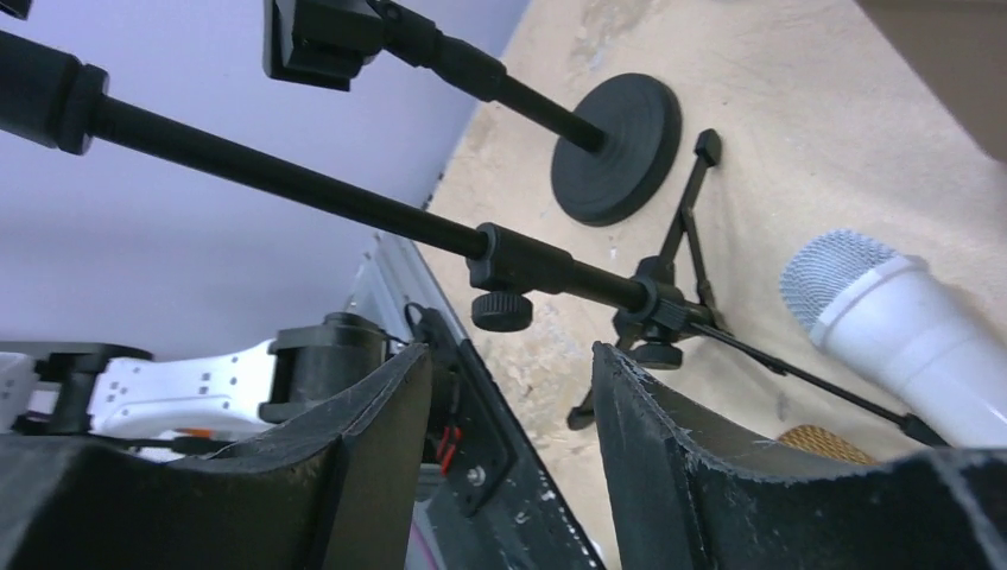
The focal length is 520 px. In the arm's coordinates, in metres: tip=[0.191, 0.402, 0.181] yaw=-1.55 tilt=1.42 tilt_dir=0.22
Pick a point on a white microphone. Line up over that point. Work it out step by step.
White microphone: pixel (882, 317)
Going straight down, the gripper lands at: (778, 456)
Error right in the picture ≈ 0.069 m
Error up in the picture ≈ 0.031 m
Picture right, in the arm's axes = (cos(yaw), sin(yaw)) = (cos(-1.55), sin(-1.55)) = (0.021, -1.000)
Picture up, in the arm's axes = (-sin(yaw), cos(yaw)) = (1.000, 0.021)
Move = error right × picture right + error up × picture up = 0.069 × (0.021, -1.000) + 0.031 × (1.000, 0.021) = (0.032, -0.068) m
Goal = tip + move = (0.191, 0.402) + (0.032, -0.068) = (0.223, 0.334) m
Distance to move = √(0.032² + (-0.068)²) = 0.075 m
Lined up to begin with (within 0.02 m)? 0.075 ≥ 0.02, so no
